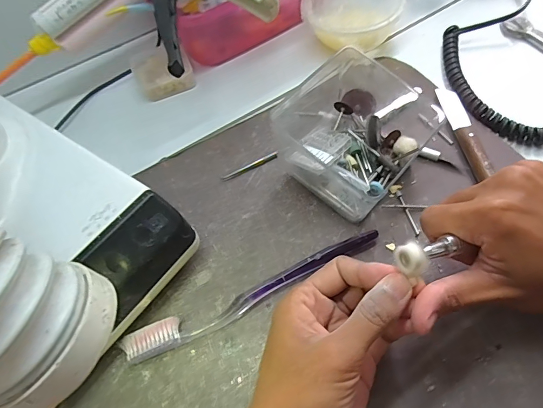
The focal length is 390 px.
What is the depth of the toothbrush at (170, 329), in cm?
27.6
